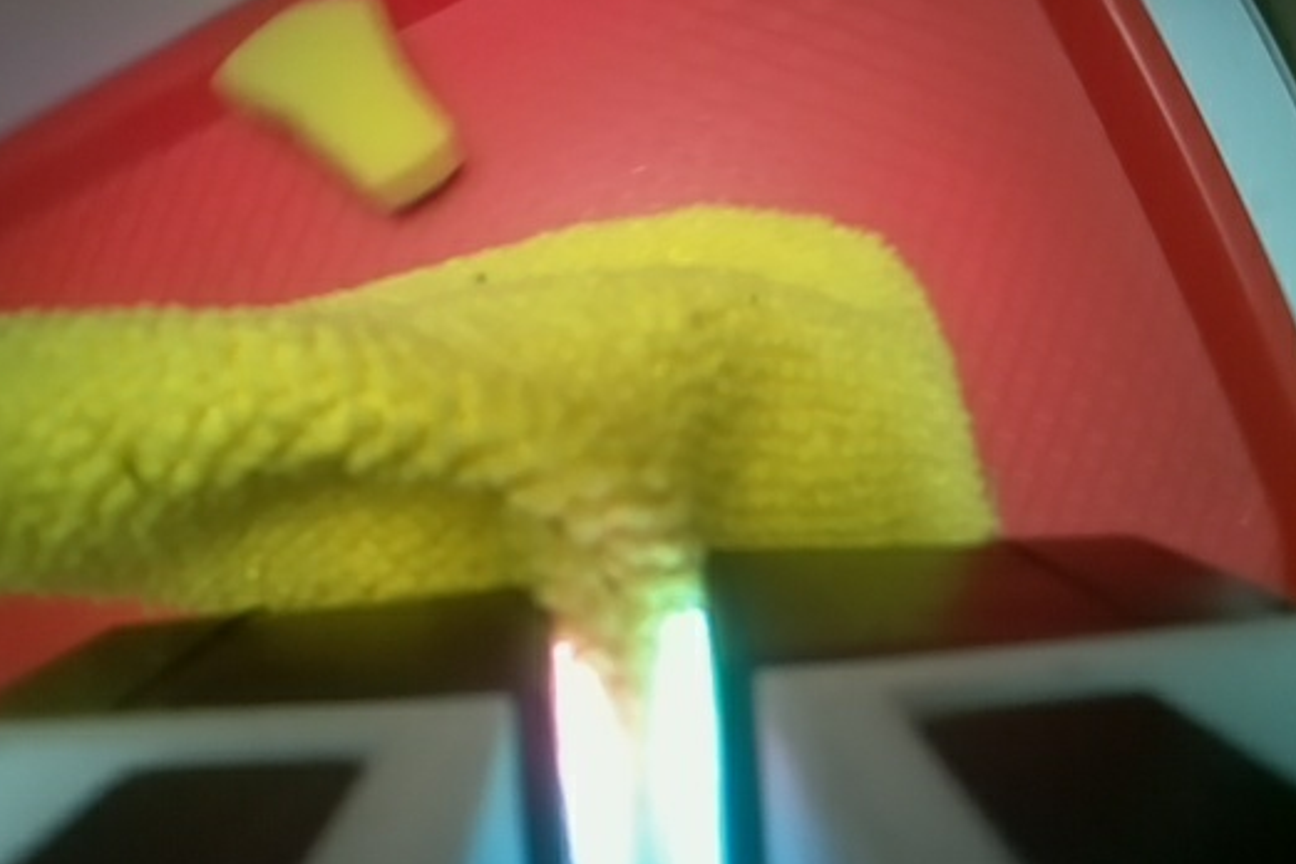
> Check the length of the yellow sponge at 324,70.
63 millimeters
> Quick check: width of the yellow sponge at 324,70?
37 millimeters
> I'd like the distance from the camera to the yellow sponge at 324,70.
216 millimeters
